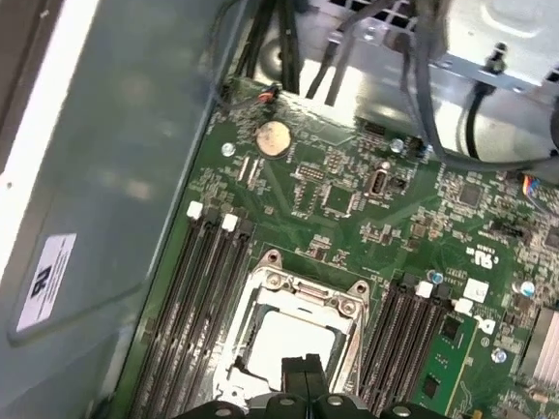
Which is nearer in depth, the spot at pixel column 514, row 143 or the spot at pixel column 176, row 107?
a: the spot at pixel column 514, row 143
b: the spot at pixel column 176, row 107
b
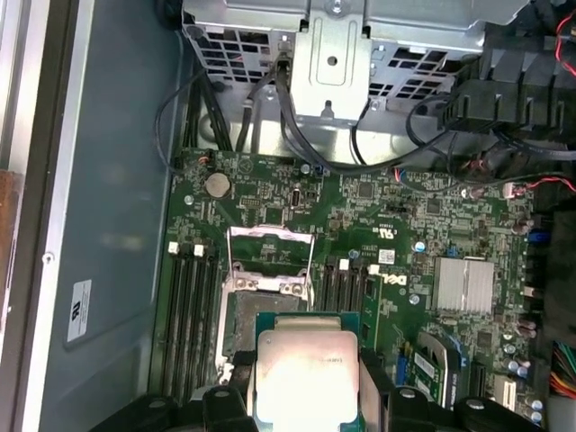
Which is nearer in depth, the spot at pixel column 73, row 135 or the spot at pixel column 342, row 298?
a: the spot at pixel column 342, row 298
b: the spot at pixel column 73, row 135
b
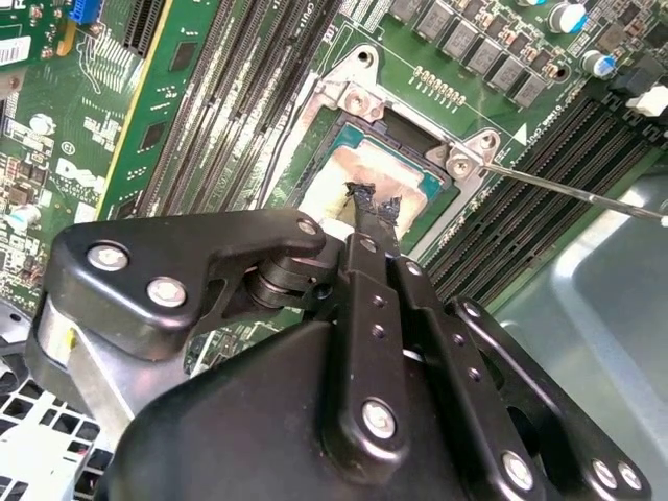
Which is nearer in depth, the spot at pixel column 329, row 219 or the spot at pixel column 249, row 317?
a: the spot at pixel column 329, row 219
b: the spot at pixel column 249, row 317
b
